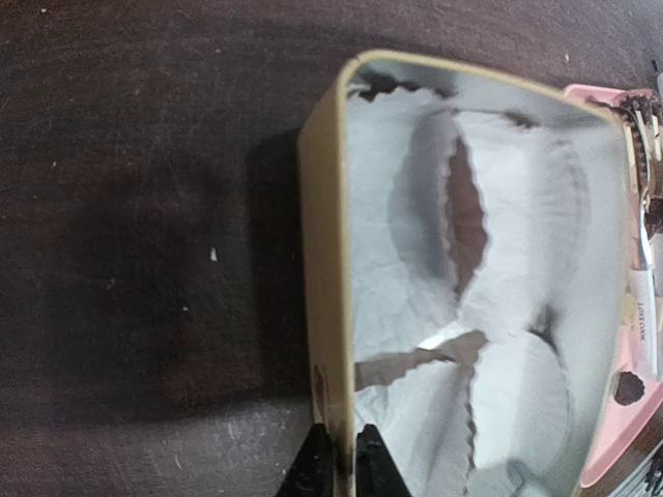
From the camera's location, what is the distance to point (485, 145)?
0.385ft

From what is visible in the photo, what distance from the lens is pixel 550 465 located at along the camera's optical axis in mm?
123

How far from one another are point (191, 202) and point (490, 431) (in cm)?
15.4

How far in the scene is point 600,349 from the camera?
11.0cm

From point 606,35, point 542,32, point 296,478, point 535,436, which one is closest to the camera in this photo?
point 296,478

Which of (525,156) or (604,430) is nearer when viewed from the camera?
(525,156)

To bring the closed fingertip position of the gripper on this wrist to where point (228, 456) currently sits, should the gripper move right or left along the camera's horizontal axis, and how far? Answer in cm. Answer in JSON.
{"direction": "left", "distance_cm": 4.6}

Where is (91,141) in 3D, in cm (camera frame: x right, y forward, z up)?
(-9.0, 9.9, 4.2)

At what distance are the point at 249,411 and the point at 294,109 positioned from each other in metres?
0.116

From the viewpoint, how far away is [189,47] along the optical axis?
10.8 centimetres

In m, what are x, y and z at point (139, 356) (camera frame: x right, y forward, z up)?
(-0.072, 0.108, -0.035)

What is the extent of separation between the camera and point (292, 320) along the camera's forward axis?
12.6 cm

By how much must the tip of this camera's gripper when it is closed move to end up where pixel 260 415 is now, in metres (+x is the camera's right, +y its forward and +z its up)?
(-0.032, 0.030, -0.008)

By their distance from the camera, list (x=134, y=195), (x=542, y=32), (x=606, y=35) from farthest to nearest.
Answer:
(x=606, y=35) → (x=542, y=32) → (x=134, y=195)

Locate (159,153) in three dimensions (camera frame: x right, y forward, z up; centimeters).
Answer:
(-6.4, 10.8, 3.7)

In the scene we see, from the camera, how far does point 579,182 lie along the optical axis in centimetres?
11.3

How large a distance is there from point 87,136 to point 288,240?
0.283ft

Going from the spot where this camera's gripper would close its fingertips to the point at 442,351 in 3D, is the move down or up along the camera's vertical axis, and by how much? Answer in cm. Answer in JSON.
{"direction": "up", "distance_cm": 1.9}

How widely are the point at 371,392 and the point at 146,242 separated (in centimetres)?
9.3

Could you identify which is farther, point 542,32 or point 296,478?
point 542,32

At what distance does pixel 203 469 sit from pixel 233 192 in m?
0.110

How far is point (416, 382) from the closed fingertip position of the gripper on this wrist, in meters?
0.037

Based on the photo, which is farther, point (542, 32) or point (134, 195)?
point (542, 32)

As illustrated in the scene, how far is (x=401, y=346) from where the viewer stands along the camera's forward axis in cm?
11.6

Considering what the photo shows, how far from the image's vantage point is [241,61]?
0.115m

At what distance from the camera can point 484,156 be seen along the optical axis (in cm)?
11.9
